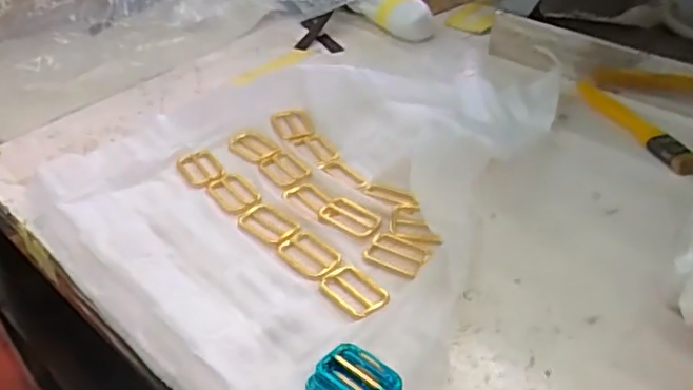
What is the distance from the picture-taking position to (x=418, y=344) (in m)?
0.385

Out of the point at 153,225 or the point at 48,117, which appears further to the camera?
the point at 48,117

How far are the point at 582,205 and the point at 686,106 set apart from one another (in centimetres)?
18.2

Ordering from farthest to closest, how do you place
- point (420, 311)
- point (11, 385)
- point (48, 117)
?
point (11, 385) → point (48, 117) → point (420, 311)

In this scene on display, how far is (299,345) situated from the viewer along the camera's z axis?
0.391 meters

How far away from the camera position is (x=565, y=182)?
19.93 inches

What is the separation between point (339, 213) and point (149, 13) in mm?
371

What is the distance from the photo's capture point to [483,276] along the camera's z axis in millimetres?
428

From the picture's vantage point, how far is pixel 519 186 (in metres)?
0.495

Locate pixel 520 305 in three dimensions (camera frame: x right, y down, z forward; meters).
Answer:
(0.112, 0.071, 0.412)

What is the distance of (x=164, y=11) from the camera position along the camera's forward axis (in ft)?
2.334

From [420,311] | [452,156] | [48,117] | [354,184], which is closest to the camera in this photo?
[420,311]

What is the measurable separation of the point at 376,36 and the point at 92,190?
385mm

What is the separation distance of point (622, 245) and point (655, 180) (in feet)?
0.274

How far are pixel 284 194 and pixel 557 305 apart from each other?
0.220 metres

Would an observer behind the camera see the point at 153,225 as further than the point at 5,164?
No

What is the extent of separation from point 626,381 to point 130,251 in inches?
13.22

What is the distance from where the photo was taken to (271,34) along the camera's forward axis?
0.738 meters

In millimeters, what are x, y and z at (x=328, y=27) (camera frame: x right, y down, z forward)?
(-22, -197, 756)

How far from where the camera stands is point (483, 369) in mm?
372

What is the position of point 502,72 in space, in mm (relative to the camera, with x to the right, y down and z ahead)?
(157, -123, 642)

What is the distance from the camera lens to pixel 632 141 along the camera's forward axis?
54.2 cm

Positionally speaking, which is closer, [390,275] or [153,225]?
[390,275]
